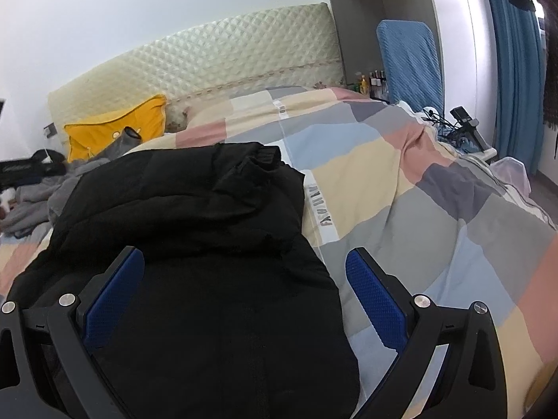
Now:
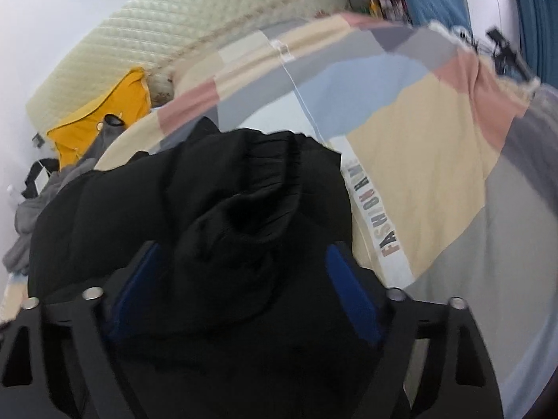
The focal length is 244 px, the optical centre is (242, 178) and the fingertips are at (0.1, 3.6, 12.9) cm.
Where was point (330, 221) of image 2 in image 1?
[289, 196]
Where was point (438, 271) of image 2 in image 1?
[353, 234]
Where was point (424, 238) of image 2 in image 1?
[348, 220]
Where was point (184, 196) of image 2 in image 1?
[222, 165]
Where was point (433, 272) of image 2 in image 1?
[350, 235]
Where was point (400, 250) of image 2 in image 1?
[332, 225]
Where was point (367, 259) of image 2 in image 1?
[311, 228]
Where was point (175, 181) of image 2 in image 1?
[219, 157]
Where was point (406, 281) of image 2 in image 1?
[334, 239]
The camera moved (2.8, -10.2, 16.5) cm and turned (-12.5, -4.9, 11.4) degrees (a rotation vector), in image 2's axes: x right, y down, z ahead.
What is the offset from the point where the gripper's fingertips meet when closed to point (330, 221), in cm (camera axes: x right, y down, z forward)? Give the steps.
Same point in image 1: (289, 196)
Lens distortion: small
Corrected for the turn = (289, 196) rotated by (12.5, 4.9, -11.4) degrees = (309, 130)
Shift in y = 130 - 221 = -91 px
Pixels from centre = 130 - 178 = -48 px
Depth = (focal length × move down - pixels from centre × move ahead) / shift = (244 × (-10.2) - (-48) × 16.5) / (-91) = (-2488.8 - (-792)) / (-91) = -1696.8 / (-91) = 18.6 cm
Right of the camera ≈ 7.1 cm
Down from the camera ≈ 3.5 cm
Offset = (right, down, depth) - fingertips = (7.1, 3.5, 18.6) - (0.1, 3.6, 12.9) = (7.0, -0.1, 5.7) cm
Would closing now pinch that exact spot? no
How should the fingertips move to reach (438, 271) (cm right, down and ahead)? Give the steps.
Same point in image 1: (353, 234)
Lens distortion: too large to triangulate
Depth by eye ≈ 14.3 cm
Right of the camera ≈ 16.4 cm
Down from the camera ≈ 7.8 cm
Offset = (right, down, depth) - fingertips = (16.4, 7.8, 14.3) - (0.1, 3.6, 12.9) = (16.3, 4.2, 1.4) cm
Would closing now pinch that exact spot? no
